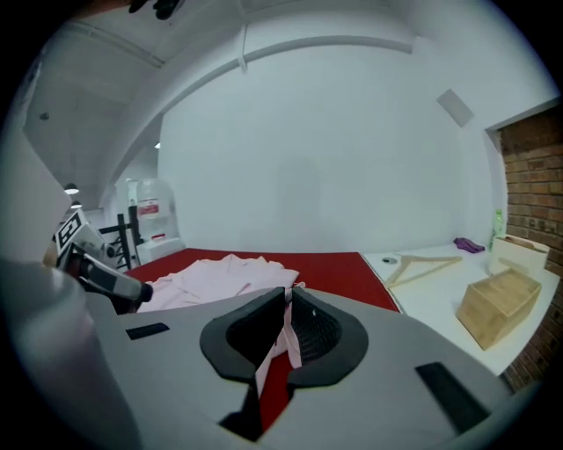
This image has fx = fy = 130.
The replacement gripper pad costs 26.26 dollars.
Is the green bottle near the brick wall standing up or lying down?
Standing upright
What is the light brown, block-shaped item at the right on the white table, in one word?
Box
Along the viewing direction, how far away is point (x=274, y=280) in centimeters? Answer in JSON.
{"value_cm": 39.0}
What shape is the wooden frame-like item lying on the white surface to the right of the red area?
Triangular
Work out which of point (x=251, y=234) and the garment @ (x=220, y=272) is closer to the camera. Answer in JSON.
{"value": "garment @ (x=220, y=272)"}
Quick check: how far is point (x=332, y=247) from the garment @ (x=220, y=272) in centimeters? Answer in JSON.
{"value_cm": 51.8}
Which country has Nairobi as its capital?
Kenya
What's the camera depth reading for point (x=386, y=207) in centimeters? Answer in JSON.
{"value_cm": 53.7}
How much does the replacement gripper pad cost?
26.26 dollars
